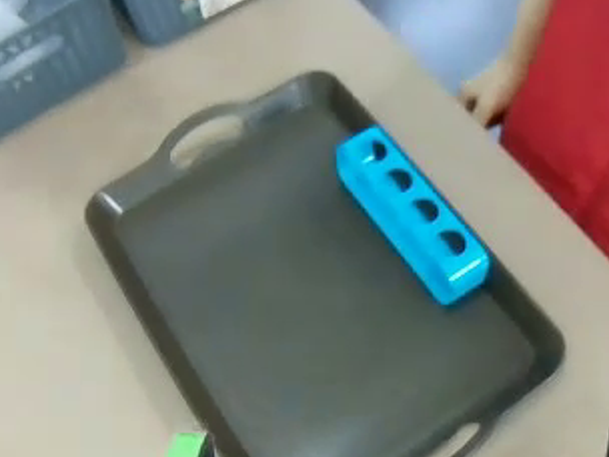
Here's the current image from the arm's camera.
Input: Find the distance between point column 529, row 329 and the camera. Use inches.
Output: 23 in.
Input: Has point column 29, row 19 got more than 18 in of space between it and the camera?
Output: Yes.
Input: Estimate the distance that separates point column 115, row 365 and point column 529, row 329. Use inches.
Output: 14 in.
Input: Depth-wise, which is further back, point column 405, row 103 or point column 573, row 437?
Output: Point column 405, row 103.
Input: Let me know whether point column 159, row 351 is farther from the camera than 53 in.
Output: No.
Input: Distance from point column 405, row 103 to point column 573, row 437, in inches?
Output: 15 in.
